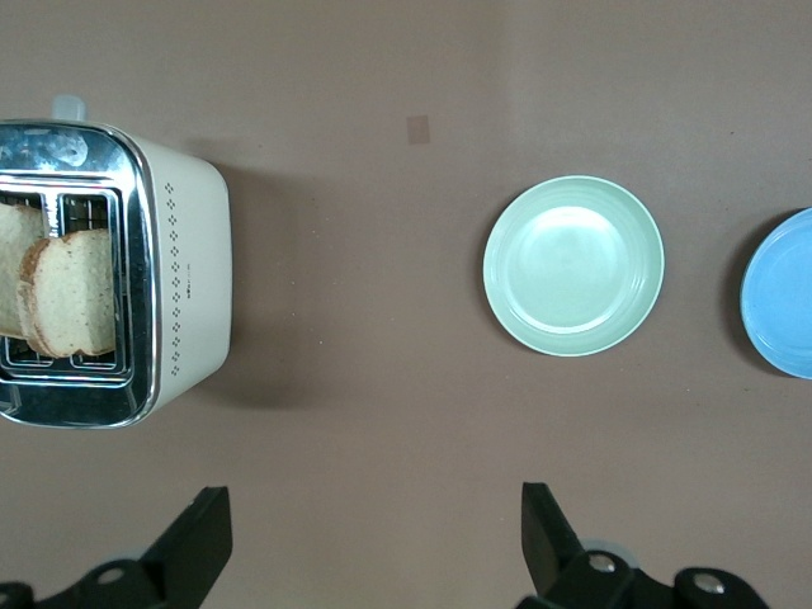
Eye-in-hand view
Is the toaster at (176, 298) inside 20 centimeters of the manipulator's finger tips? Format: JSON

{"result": false}

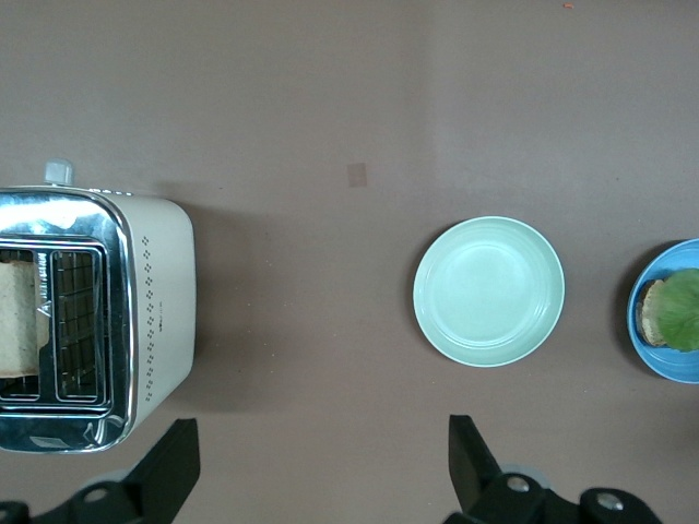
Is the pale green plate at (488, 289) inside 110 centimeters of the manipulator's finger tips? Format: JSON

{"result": true}

